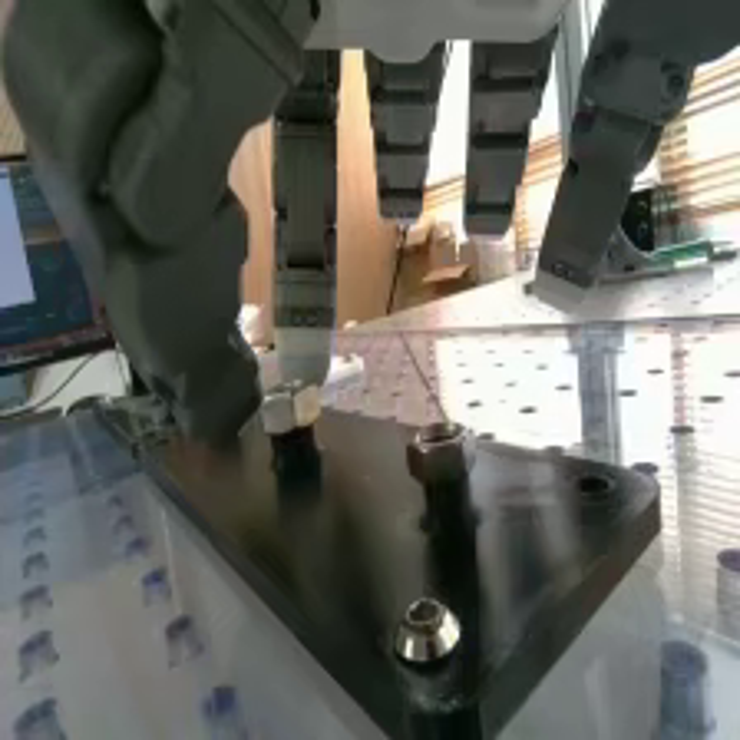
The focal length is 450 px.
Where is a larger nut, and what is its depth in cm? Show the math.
Position in the image: (444, 454)
Edge pixels: (407, 454), (474, 454)
Size in pixels = 474 - 407 = 67 px
True size ≈ 1.3 cm
Distance from the camera = focal length × true size / size in pixels = 450 × 1.3 / 67 = 8.7 cm
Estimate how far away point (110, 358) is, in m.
1.083
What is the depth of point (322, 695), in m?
0.071
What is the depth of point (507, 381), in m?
0.206
